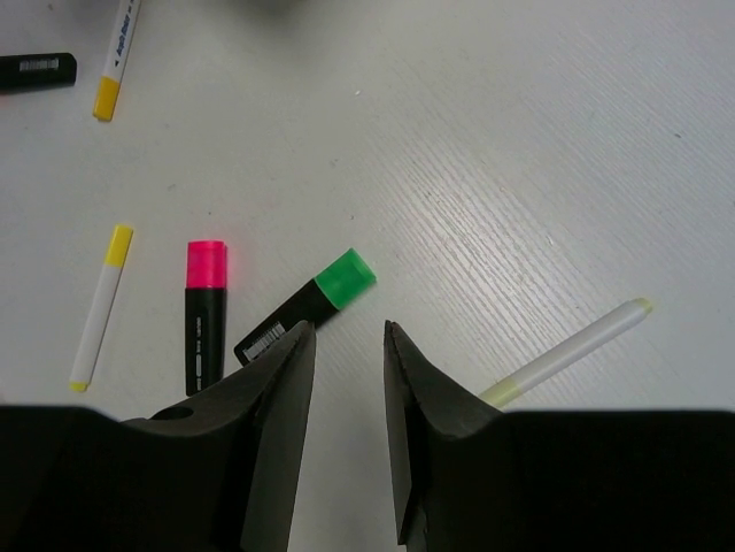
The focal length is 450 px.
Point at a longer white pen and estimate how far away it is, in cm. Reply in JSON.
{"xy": [93, 334], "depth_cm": 32.1}
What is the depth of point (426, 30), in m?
0.315
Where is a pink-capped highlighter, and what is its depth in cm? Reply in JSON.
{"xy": [204, 309], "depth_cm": 30.0}
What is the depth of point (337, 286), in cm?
28.8
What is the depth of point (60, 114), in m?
0.356
